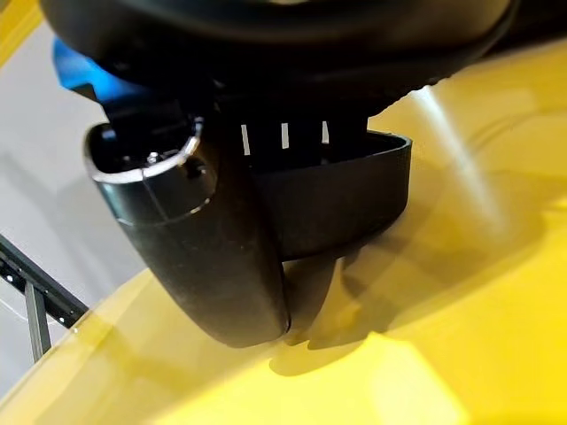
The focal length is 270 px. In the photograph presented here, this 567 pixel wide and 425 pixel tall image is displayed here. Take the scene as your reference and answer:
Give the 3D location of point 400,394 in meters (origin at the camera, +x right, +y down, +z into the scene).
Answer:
(0.033, 0.049, 0.076)

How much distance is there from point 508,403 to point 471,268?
0.04 meters

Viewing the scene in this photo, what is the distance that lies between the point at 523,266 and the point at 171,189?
10.2 centimetres

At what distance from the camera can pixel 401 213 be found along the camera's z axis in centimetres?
11.9

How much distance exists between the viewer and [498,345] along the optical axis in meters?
0.07

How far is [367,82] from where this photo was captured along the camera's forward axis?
0.201 feet

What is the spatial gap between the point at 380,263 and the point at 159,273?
86 mm

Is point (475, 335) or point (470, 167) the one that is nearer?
point (475, 335)

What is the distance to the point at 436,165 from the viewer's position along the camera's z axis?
0.14m

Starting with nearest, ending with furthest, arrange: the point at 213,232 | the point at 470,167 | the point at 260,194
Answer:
1. the point at 213,232
2. the point at 260,194
3. the point at 470,167

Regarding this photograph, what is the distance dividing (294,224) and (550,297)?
0.243 ft

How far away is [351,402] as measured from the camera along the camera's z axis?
0.268 ft

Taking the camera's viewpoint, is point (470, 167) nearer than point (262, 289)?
No

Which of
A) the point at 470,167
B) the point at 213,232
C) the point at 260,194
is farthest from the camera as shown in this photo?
the point at 470,167

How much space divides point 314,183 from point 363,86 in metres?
0.03

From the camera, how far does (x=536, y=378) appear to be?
61 mm

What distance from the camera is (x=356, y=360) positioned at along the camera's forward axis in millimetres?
91

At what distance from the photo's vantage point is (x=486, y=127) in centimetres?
14.0

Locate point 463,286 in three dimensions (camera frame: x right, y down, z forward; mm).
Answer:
(59, 21, 87)

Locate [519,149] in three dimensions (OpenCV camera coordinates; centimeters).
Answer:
(10.3, -3.1, 11.6)

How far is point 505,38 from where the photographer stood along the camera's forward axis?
0.19 metres

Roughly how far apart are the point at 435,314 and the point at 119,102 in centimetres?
10.4
